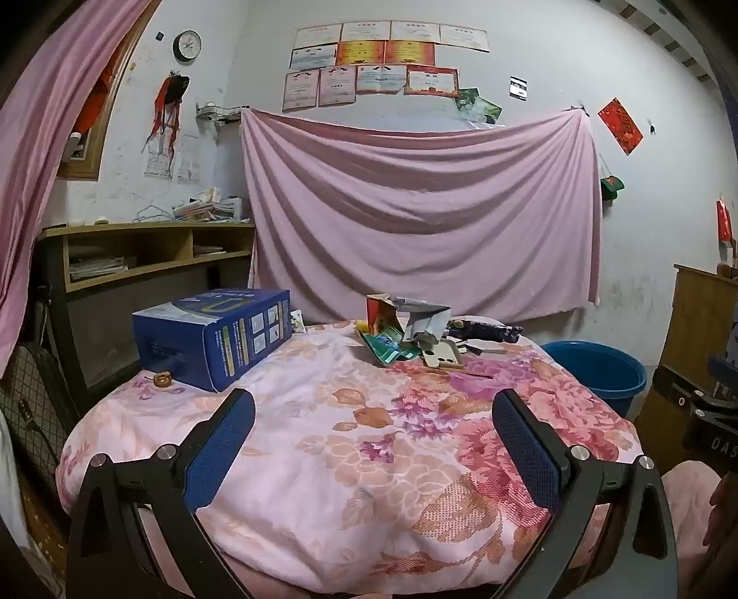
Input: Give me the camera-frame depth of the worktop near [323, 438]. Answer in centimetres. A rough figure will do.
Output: Depth: 20 centimetres.
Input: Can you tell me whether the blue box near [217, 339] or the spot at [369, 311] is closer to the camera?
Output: Closer: the blue box near [217, 339]
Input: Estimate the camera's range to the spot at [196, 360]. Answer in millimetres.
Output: 239 millimetres.
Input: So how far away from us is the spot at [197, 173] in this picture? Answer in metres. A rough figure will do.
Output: It's roughly 1.16 metres from the lens.
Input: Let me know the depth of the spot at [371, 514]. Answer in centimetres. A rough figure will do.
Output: I'd estimate 13 centimetres.
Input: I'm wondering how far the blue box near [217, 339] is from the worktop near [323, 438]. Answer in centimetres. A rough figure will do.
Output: About 14 centimetres.
